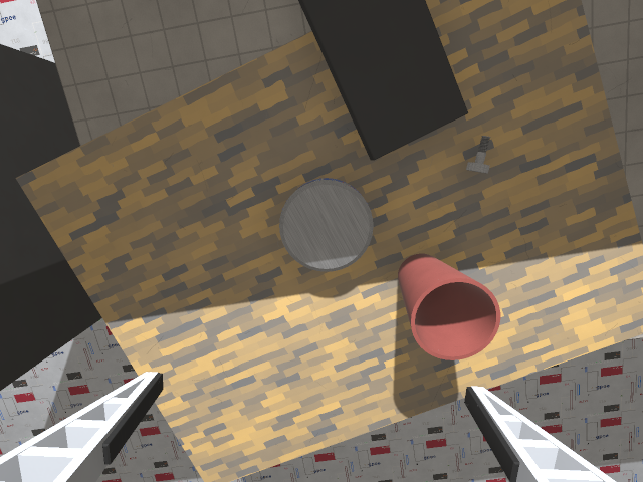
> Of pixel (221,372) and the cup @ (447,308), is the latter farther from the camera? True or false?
false
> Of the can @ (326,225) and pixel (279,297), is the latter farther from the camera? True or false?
true
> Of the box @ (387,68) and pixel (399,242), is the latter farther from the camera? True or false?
true
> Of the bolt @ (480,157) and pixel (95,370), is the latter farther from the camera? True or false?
true
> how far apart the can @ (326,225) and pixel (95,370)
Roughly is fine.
152 cm
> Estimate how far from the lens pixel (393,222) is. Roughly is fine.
35 cm
